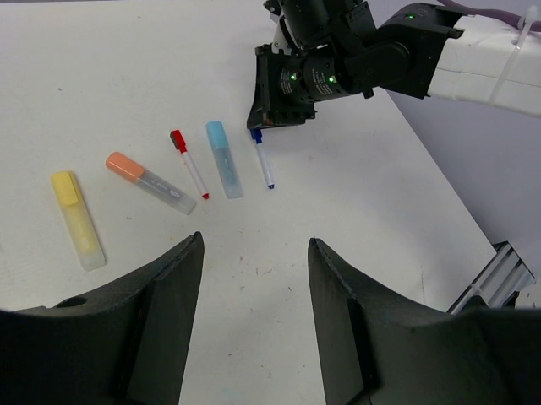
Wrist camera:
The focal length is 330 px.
Question: If an object sitting exactly at the photo's centre swapped places with the orange cap at [117, 162], which way would that object move, left or right?
Answer: Left.

Question: With left and right reversed by mistake, which of the yellow highlighter at [64, 183] or the red-tipped white pen at [179, 143] would be picked as 'the one on the right'?
Answer: The yellow highlighter.

Question: A person stands across from the camera looking straight at it. To that person, is the red-tipped white pen at [179, 143] on the left or right side of the yellow highlighter at [64, 183]?
Answer: Left.

